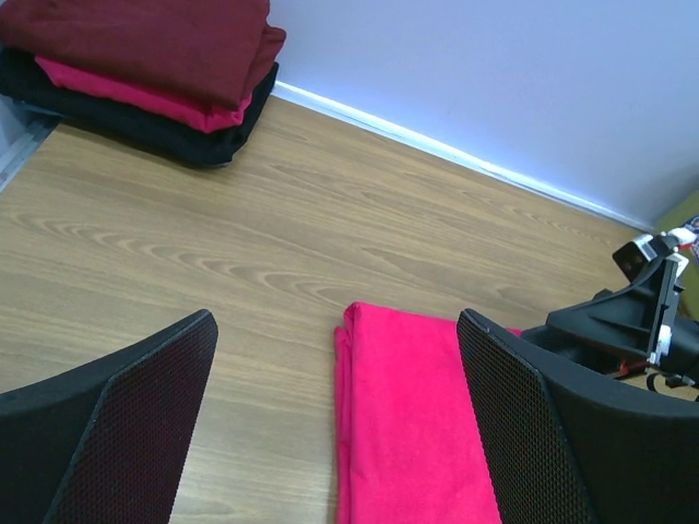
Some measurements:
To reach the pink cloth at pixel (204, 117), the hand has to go left.
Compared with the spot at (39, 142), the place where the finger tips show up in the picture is lower.
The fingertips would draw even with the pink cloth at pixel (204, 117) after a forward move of 32.3 centimeters.
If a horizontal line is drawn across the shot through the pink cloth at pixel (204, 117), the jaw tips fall below it.
